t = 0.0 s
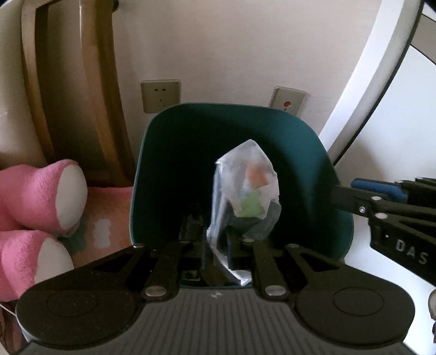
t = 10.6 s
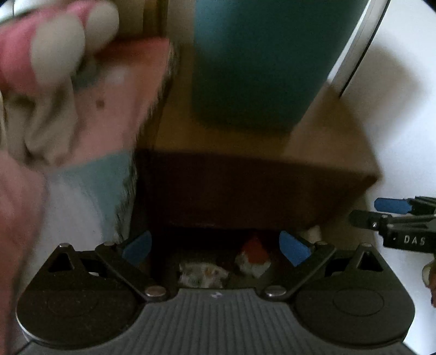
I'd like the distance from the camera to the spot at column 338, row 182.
0.345 m
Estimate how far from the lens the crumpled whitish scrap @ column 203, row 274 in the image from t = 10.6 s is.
0.554 m
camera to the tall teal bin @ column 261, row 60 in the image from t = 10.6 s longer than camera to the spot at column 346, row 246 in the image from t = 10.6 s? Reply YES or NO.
NO
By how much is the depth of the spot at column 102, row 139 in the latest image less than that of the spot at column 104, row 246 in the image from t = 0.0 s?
0.123 m
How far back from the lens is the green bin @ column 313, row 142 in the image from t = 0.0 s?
0.245 m
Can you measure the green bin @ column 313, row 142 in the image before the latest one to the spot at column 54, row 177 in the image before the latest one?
0.416 m
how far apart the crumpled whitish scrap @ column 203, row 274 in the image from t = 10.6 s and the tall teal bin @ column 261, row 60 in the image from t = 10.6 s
0.548 m
